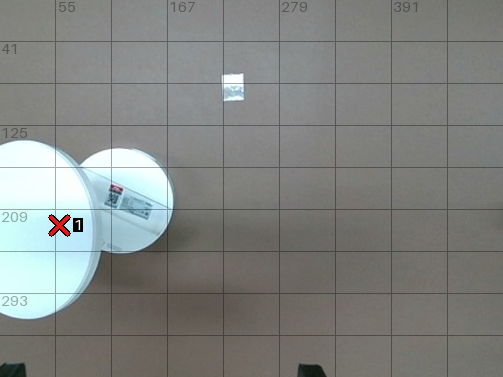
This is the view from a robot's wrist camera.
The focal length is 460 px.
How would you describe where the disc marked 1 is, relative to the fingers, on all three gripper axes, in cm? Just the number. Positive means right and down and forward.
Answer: [-7.3, -3.6, +12.7]
